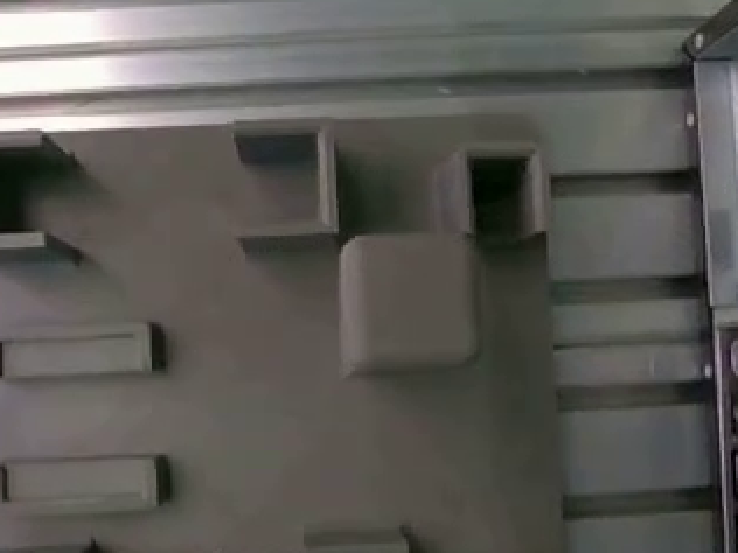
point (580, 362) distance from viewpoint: 35 centimeters
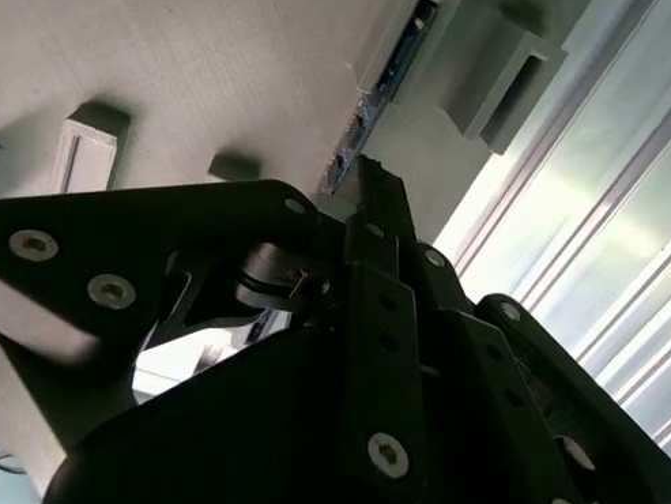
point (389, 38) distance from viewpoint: 15 centimeters
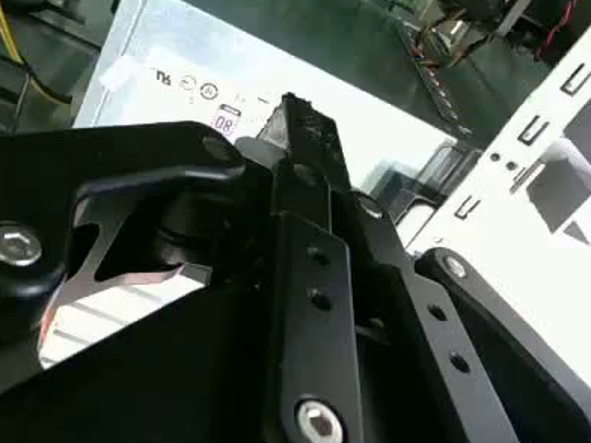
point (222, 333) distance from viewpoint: 8 centimeters
